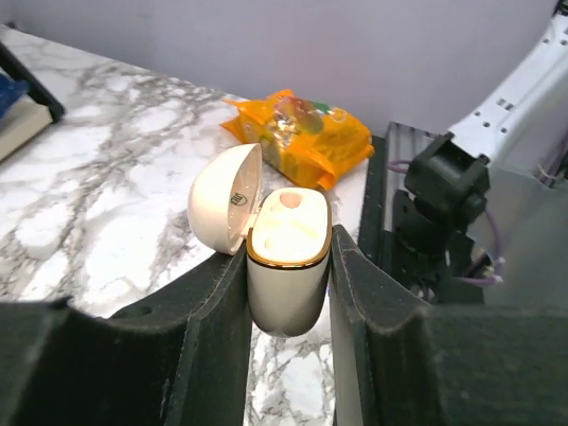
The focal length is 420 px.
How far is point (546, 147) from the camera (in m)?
0.74
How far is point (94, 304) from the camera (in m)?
0.38
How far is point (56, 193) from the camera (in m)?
0.47
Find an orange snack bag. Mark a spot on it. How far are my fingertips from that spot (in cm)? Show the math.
Where the fingertips would meet: pixel (292, 235), depth ≈ 14.9 cm
Orange snack bag: pixel (313, 141), depth ≈ 55.8 cm
Ahead = object depth - fingertip depth = 55.8 - 14.9 = 40.9 cm
Right of the fingertips ≈ 1.0 cm
Down from the fingertips ≈ -7.4 cm
Distance = sqrt(ahead^2 + right^2 + down^2) = sqrt(40.9^2 + 1.0^2 + (-7.4)^2) = 41.6 cm
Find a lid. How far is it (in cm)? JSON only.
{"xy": [224, 199], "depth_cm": 10.5}
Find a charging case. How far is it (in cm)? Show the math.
Pixel: (284, 230)
Edges: (219, 156), (322, 307)
Size in the image = sqrt((322 - 219)^2 + (307 - 156)^2) = 183 px
Physical size ≈ 5.1 cm
Distance from the camera = focal length * physical size / size in the image = 420 * 5.1 / 183 = 11.7 cm
